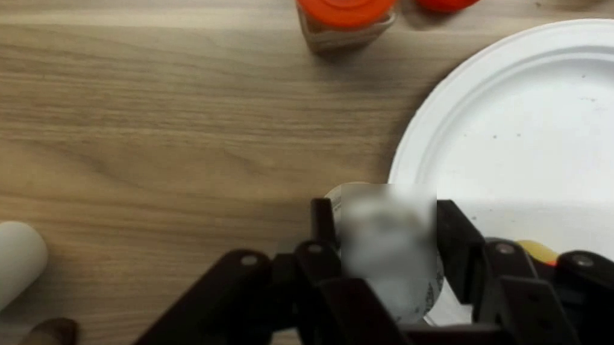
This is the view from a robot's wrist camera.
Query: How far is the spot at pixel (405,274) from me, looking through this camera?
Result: In this image, the depth of the spot at pixel (405,274) is roughly 15.3cm.
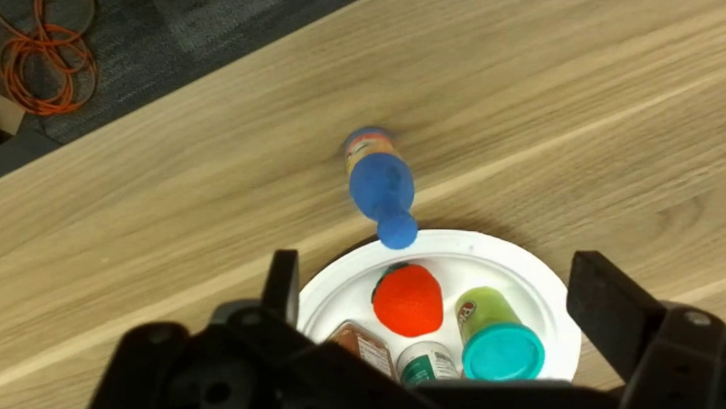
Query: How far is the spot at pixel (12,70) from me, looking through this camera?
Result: In this image, the depth of the spot at pixel (12,70) is roughly 130.0cm.
